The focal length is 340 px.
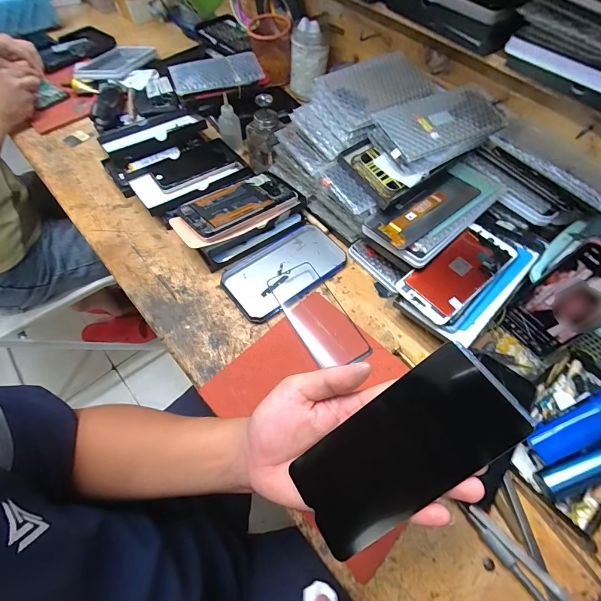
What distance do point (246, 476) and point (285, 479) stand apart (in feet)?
0.126

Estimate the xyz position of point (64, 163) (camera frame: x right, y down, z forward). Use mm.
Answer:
(-401, -233, 577)

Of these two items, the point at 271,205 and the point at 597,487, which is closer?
the point at 597,487

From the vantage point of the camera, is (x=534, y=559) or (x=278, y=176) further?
(x=278, y=176)

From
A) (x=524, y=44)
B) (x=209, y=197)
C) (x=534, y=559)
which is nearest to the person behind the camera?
(x=534, y=559)

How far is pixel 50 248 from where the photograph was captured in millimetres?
703

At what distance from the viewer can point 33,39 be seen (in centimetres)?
66.4

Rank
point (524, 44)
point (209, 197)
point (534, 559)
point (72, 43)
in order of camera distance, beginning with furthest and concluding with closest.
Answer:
1. point (72, 43)
2. point (209, 197)
3. point (524, 44)
4. point (534, 559)

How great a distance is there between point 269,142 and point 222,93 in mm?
189

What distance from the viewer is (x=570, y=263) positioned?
37.1 cm

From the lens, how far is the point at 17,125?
1.908 feet

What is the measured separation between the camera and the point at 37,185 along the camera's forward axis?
0.751 meters

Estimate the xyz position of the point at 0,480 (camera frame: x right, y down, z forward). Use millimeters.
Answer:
(-205, 123, 232)

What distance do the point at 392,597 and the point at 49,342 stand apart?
32.45 inches

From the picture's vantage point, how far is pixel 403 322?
46.0cm

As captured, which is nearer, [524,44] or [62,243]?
[524,44]

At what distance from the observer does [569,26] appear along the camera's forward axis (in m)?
0.338

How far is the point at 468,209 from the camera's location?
1.461ft

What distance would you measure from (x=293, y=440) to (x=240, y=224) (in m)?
0.318

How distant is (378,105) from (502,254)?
252mm

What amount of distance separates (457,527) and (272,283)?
1.148 feet

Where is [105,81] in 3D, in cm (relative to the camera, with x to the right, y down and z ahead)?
(-35.8, -40.1, 62.2)

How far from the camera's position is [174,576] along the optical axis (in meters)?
0.321
